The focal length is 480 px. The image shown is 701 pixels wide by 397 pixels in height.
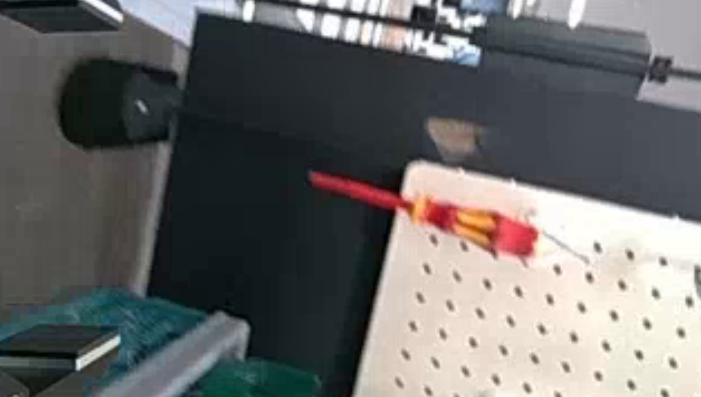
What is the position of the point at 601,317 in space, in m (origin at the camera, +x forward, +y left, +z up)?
(0.455, -0.233, -0.111)

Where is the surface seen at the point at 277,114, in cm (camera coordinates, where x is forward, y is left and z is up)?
(52.7, 8.0, 9.3)

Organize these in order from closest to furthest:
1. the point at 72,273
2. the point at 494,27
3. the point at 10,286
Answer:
1. the point at 10,286
2. the point at 72,273
3. the point at 494,27

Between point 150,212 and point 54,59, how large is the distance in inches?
8.70

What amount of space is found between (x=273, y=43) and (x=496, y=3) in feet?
14.286

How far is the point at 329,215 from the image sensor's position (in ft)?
1.703

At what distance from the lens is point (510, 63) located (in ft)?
7.345

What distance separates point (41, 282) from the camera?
15.45 inches

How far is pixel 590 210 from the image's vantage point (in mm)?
453

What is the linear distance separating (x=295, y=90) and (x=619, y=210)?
344 mm

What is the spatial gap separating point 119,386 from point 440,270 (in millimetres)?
293

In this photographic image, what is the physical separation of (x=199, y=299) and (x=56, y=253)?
0.178 meters

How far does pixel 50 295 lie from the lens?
40.8 cm

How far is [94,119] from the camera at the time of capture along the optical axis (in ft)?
1.335

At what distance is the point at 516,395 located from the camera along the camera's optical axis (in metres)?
0.468

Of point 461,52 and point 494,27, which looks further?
point 461,52

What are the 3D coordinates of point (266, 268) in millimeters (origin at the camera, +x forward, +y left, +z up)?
(534, 92, -77)

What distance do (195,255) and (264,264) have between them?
0.271ft

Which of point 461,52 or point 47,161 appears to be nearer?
point 47,161

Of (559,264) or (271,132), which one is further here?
(271,132)

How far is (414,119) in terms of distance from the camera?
1.665 ft

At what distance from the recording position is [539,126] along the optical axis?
490mm

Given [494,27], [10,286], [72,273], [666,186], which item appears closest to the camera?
[10,286]
